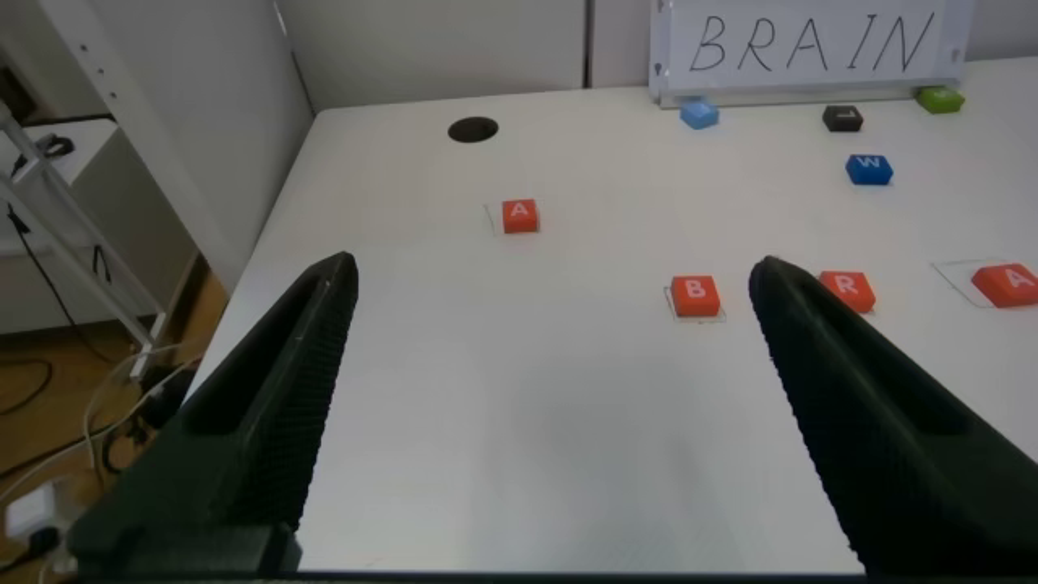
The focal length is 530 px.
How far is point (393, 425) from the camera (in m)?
0.344
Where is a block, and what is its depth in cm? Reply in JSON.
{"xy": [1007, 283], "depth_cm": 37.9}
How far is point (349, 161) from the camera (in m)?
0.577
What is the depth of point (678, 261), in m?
0.436
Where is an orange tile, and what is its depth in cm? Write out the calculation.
Position in the image: (693, 291)
Opposite edges: (672, 296), (719, 296)
Span in pixels = 719 - 672 = 47 px
Real span ~ 3.4 cm
Depth = focal length * real span / span in pixels = 530 * 3.4 / 47 = 38.3 cm
